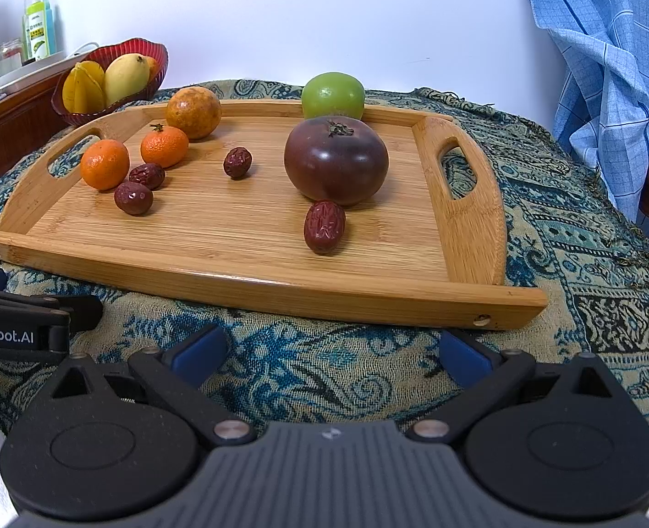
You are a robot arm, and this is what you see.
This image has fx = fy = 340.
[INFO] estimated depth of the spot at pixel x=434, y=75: 22.4 inches
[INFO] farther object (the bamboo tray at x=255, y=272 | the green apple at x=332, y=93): the green apple
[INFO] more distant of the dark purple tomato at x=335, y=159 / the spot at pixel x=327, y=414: the dark purple tomato at x=335, y=159
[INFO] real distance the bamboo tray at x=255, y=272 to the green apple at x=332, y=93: 7.5 inches
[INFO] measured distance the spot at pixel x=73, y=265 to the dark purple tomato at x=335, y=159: 6.5 inches
